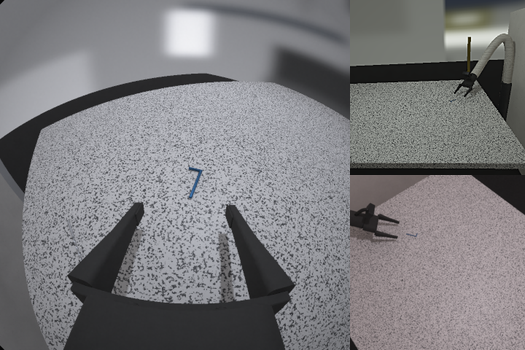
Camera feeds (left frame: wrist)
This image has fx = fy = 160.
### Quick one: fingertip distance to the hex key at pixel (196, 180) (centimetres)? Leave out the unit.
6.5

